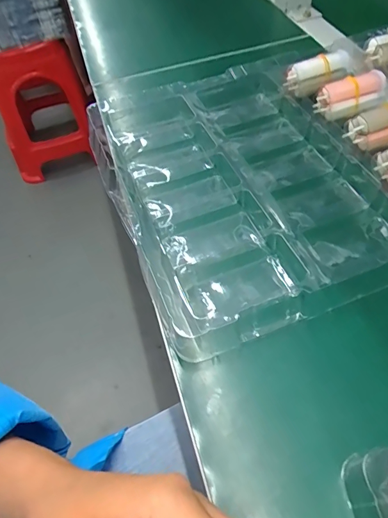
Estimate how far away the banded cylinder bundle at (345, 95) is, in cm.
38.3
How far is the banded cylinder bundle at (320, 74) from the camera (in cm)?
41.0
